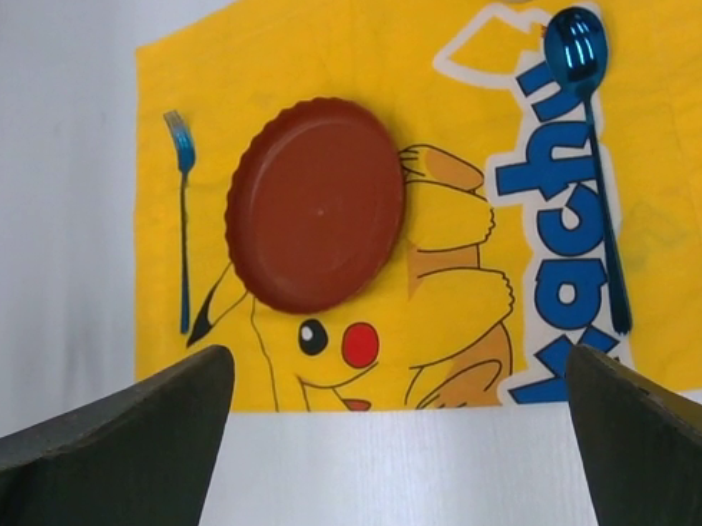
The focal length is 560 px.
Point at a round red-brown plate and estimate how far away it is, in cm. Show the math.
Position in the image: (317, 189)
Opposite edges: (314, 99), (314, 311)
Size in the image = 311 - 99 = 212 px
Real size: about 17.4 cm
Distance from the camera = focal length * real size / size in the image = 560 * 17.4 / 212 = 46.0 cm
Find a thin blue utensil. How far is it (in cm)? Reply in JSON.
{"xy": [176, 125], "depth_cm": 55.2}
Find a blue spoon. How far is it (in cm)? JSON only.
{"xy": [575, 35], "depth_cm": 34.9}
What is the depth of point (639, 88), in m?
0.345
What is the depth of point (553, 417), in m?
0.352
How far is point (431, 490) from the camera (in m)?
0.388
